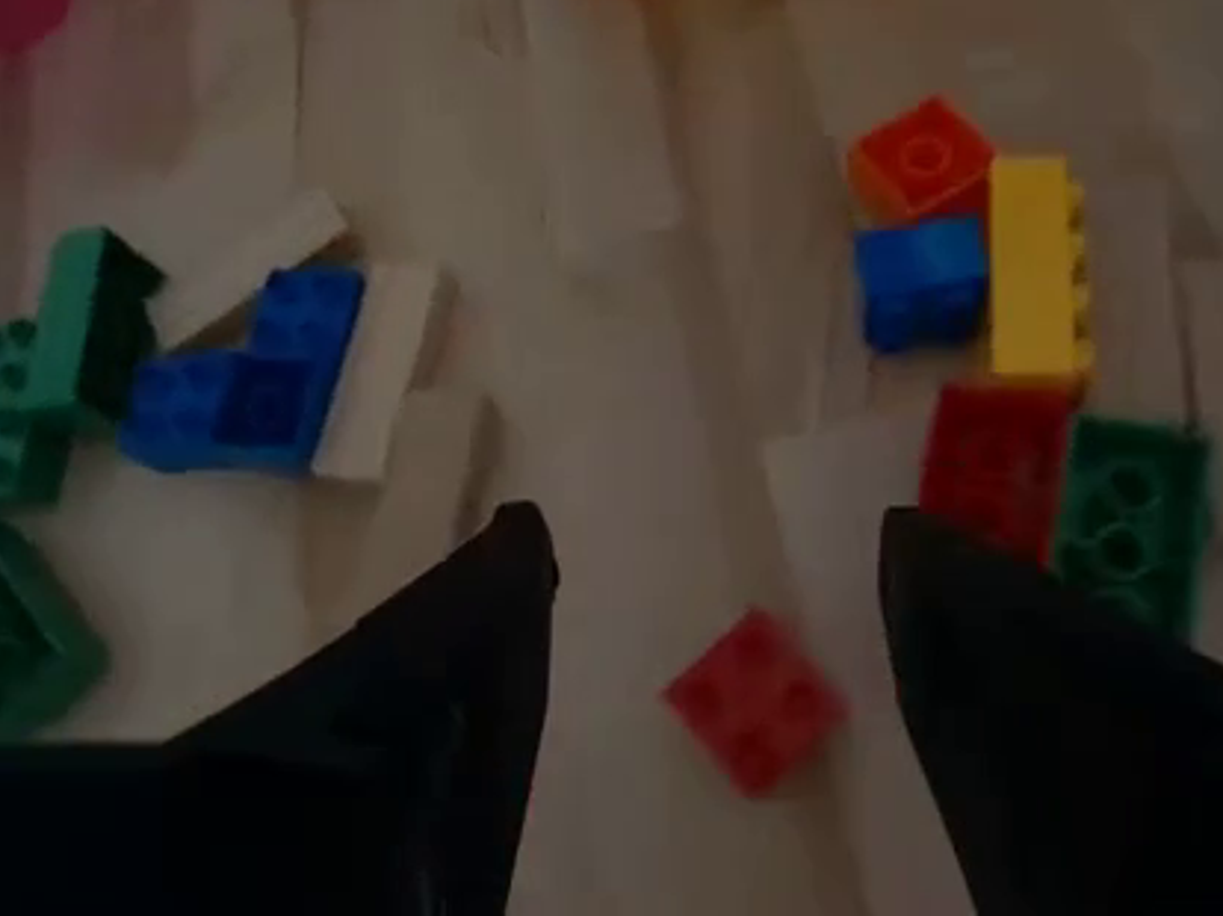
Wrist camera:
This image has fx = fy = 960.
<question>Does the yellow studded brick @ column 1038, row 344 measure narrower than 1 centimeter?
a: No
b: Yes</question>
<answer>a</answer>
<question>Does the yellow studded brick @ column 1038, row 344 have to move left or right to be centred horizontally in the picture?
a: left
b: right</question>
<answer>a</answer>
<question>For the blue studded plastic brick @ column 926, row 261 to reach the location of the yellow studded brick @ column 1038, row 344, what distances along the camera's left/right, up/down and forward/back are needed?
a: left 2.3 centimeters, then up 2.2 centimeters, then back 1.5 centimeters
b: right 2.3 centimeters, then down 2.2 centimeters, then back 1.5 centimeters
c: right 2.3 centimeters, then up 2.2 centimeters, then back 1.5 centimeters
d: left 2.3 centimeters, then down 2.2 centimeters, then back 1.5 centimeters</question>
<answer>b</answer>
